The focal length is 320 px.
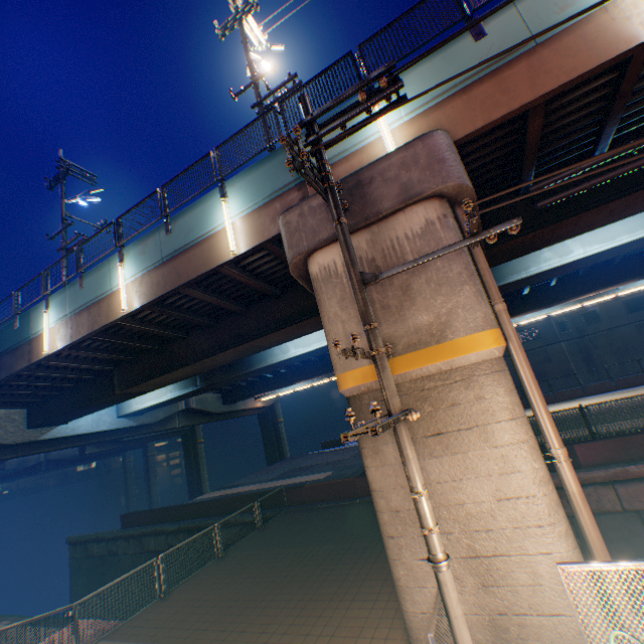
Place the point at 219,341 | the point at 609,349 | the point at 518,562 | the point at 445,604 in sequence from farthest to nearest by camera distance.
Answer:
1. the point at 609,349
2. the point at 219,341
3. the point at 518,562
4. the point at 445,604

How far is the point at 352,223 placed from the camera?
22.9 ft

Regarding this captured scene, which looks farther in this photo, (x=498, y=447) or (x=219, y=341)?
(x=219, y=341)

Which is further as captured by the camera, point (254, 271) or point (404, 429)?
point (254, 271)

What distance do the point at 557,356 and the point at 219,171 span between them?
1743 inches

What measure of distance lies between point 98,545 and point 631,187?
111 feet

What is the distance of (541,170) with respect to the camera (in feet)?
30.5

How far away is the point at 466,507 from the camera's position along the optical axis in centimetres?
543

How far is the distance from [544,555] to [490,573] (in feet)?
2.86

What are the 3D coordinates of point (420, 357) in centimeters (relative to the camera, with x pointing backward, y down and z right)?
(-605, 67, 184)

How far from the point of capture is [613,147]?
8648 mm

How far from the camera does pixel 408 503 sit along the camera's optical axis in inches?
230

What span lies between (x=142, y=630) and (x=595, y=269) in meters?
29.3

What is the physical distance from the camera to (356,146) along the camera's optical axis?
8164mm

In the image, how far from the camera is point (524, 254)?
10906 millimetres

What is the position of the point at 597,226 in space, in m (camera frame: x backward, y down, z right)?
(-10.08, -2.98, 8.61)

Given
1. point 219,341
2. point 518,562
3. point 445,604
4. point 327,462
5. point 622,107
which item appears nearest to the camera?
point 445,604

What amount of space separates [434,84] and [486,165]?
251 centimetres

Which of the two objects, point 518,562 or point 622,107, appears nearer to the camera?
point 518,562

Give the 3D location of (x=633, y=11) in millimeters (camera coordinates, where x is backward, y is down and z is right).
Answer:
(-5957, -5743, 5762)

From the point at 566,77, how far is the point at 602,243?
9.31 m

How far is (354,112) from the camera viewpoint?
17.3 ft

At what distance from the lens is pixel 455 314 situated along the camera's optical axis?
5879 mm
